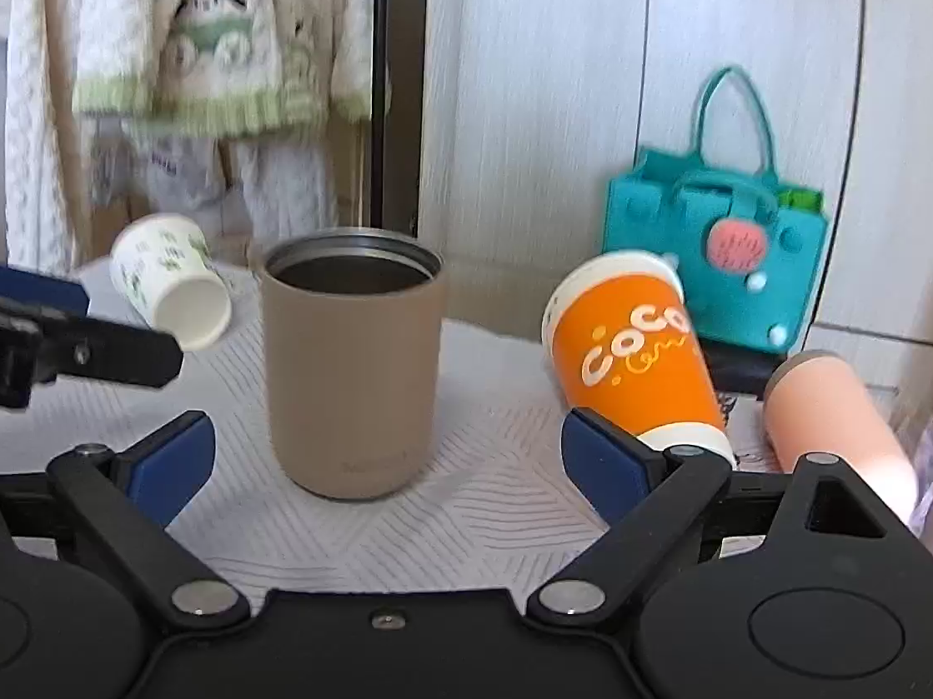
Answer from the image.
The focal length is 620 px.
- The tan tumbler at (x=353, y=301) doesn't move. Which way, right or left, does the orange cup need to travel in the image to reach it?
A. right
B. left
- B.
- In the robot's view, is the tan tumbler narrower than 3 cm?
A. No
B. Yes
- A.
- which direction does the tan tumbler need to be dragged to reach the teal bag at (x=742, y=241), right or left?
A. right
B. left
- A.
